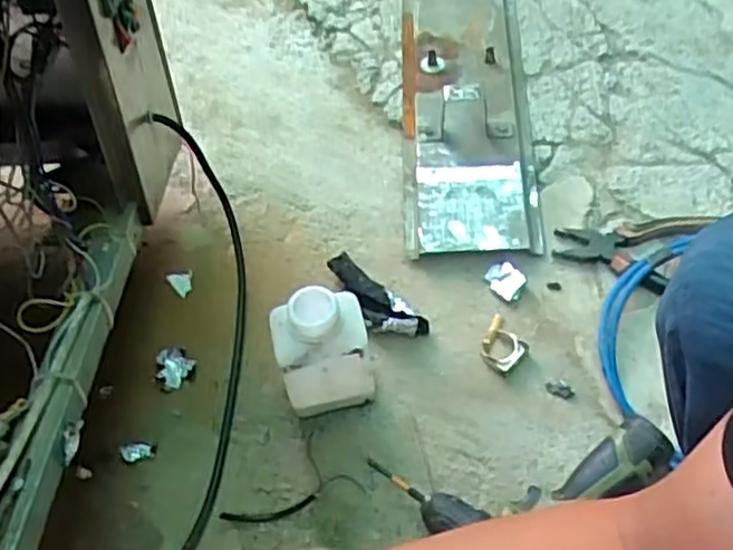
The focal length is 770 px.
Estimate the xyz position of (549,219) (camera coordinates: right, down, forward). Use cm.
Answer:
(19.7, -6.0, 82.6)

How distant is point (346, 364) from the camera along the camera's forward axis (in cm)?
66.4

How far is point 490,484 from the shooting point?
70.1 centimetres

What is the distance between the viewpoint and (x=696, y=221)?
800mm

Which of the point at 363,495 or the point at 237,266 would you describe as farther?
the point at 237,266

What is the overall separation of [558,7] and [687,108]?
227mm

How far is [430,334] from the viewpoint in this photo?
2.544 feet

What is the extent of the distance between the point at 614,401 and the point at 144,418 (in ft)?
1.46

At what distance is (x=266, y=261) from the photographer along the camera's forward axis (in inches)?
32.74

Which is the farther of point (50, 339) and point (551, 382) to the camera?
point (551, 382)

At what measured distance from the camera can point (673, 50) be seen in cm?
92.5

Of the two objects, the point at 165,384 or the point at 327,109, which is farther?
the point at 327,109

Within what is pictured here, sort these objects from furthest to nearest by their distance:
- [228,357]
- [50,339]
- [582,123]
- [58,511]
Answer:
[582,123] → [228,357] → [58,511] → [50,339]

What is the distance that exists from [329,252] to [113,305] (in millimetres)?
261

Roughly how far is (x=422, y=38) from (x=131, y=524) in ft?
2.10

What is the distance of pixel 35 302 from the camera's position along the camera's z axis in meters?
0.61

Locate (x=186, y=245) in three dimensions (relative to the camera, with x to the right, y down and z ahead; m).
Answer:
(-0.195, -0.032, 0.846)

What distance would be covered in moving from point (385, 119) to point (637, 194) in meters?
0.31

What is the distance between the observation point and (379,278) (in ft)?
2.64

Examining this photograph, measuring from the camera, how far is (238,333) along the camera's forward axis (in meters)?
0.79

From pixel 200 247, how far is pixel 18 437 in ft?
1.17

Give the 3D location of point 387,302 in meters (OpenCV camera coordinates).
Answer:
(0.022, 0.028, 0.786)

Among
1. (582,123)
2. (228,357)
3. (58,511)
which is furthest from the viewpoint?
(582,123)
